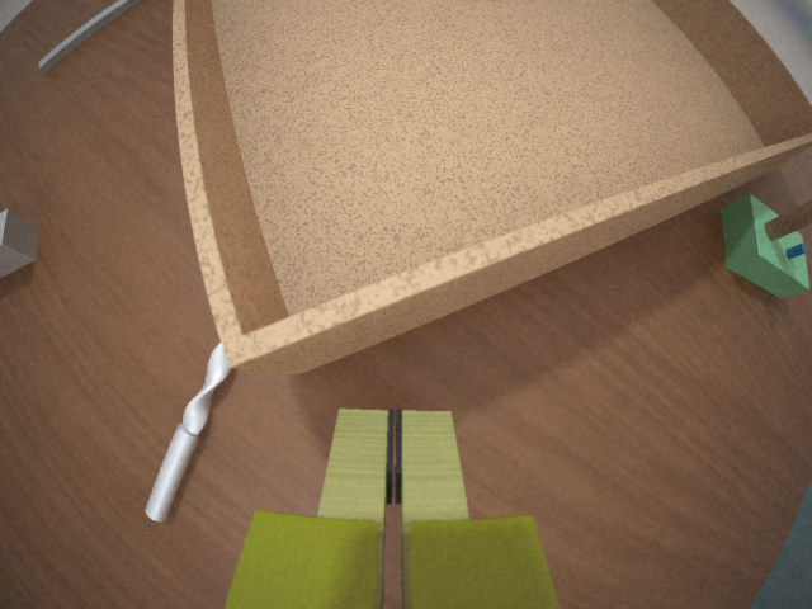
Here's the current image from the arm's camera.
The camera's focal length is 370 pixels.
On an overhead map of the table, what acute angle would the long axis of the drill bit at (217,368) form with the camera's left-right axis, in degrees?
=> About 63 degrees
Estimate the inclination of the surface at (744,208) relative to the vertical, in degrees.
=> About 0 degrees
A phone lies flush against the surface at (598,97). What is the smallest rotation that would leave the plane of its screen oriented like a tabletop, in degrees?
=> About 0 degrees
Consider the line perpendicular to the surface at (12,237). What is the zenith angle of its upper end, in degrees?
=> About 90 degrees
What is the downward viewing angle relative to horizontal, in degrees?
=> About 77 degrees
